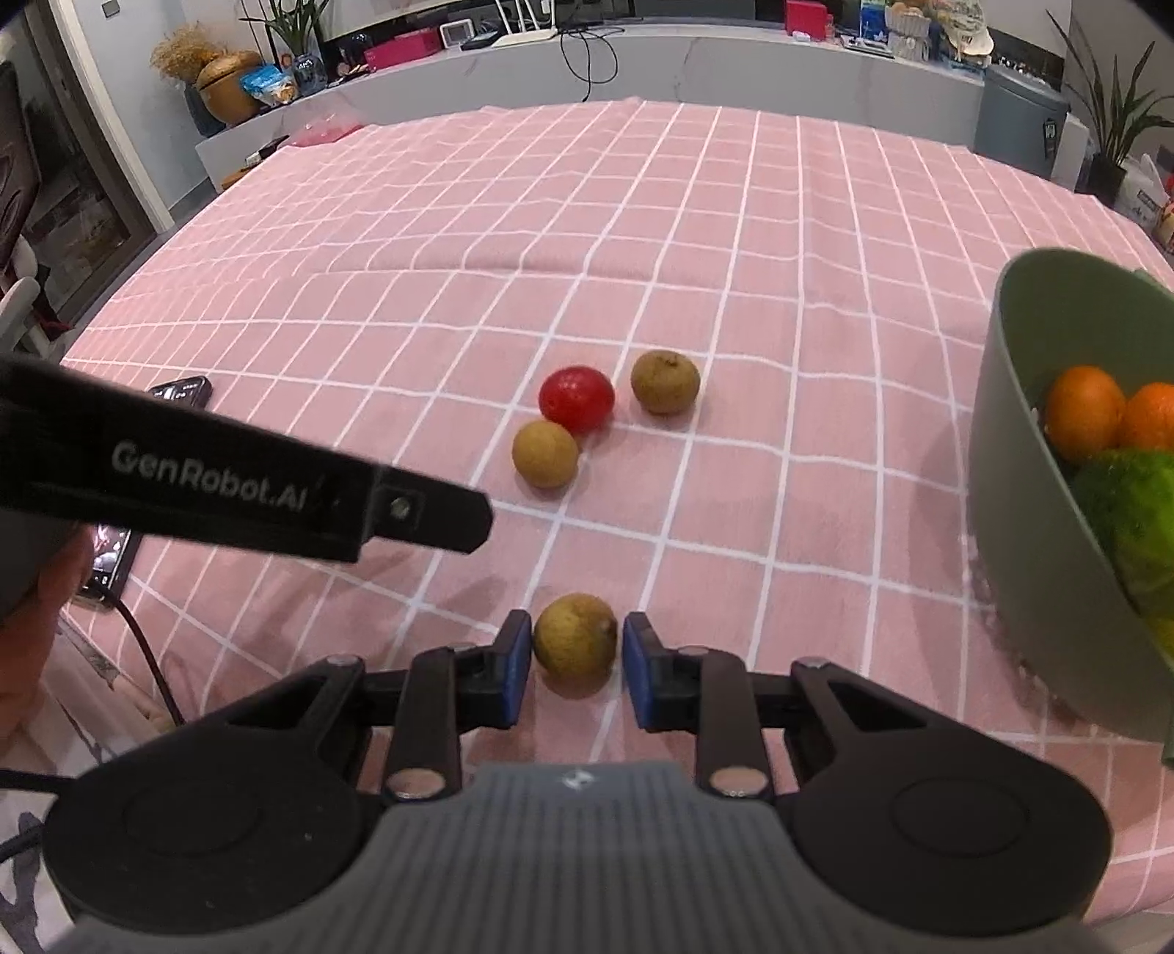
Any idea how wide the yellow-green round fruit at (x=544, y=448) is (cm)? 2.4 centimetres
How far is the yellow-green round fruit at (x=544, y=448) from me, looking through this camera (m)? 0.193 metres
